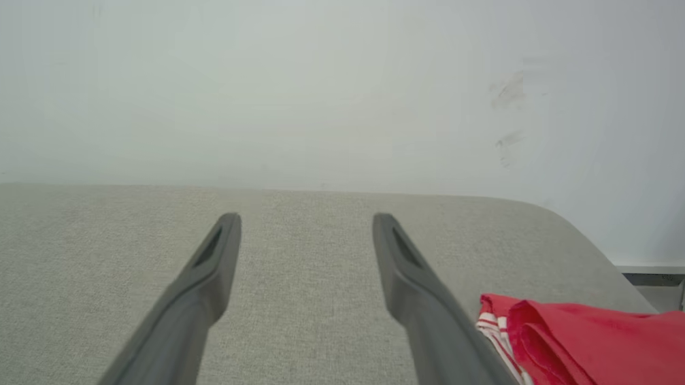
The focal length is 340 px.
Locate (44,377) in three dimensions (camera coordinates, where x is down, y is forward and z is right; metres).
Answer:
(0.142, 0.218, -0.228)

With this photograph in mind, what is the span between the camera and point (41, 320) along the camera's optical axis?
0.26 m

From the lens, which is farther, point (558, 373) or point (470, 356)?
point (558, 373)

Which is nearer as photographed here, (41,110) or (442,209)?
(442,209)

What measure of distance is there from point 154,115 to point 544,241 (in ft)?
2.26

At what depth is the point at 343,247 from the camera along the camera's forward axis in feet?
1.23

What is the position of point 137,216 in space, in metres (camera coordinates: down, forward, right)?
(0.032, 0.412, -0.272)

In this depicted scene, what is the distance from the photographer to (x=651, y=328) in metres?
0.28

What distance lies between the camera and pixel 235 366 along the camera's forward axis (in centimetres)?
24.2

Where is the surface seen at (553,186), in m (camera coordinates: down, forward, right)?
(-0.011, 0.715, 0.424)

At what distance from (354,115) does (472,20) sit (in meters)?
0.24

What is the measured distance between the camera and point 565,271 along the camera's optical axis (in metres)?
0.38

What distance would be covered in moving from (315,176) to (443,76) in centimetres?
30.3

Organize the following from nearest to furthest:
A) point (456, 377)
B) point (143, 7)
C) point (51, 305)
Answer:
1. point (456, 377)
2. point (51, 305)
3. point (143, 7)

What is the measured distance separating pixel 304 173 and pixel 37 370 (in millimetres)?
537

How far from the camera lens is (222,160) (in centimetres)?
68.3

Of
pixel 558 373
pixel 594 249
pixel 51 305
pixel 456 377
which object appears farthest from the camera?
pixel 594 249

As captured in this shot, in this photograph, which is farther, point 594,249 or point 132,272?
point 594,249

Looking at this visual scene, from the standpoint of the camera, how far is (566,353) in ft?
0.77

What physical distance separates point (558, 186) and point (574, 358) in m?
0.58

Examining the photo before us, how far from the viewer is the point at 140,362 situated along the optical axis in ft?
0.18

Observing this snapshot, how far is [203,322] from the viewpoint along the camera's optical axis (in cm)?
7.2

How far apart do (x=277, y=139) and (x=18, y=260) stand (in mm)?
452
